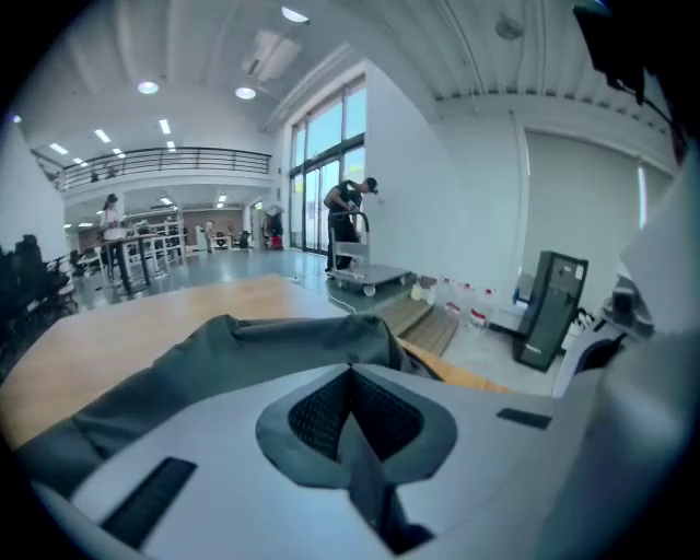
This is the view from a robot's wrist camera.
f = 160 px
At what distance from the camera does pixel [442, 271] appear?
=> 2.07 m.
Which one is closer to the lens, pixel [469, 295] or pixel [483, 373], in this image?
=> Pixel [483, 373].
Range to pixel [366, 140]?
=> 2.45 m.
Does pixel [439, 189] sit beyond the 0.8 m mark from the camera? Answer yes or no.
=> Yes.
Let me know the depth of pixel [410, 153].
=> 2.02 m.
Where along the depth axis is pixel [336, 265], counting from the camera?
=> 2.03 m.
